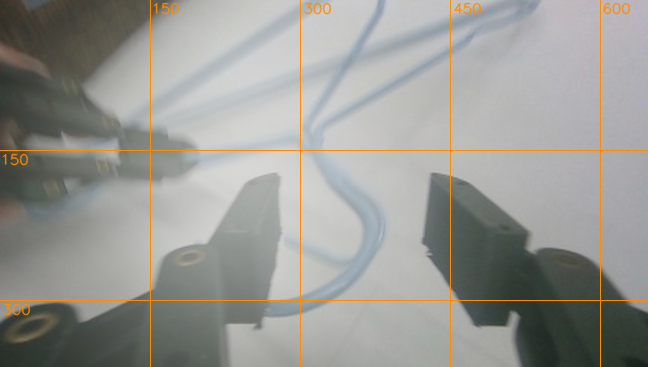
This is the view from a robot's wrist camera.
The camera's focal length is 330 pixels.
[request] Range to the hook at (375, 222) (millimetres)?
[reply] 208 mm
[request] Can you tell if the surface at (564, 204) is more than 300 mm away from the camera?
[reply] Nope
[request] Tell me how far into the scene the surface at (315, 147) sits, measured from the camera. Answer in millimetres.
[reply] 233 mm
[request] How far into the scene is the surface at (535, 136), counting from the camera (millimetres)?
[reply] 215 mm
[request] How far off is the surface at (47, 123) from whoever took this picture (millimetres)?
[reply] 162 mm
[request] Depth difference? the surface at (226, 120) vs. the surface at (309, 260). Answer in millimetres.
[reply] 51 mm
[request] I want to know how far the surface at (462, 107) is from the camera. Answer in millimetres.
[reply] 231 mm
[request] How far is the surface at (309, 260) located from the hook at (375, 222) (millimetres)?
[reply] 47 mm
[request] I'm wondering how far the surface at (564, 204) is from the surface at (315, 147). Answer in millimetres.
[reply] 158 mm
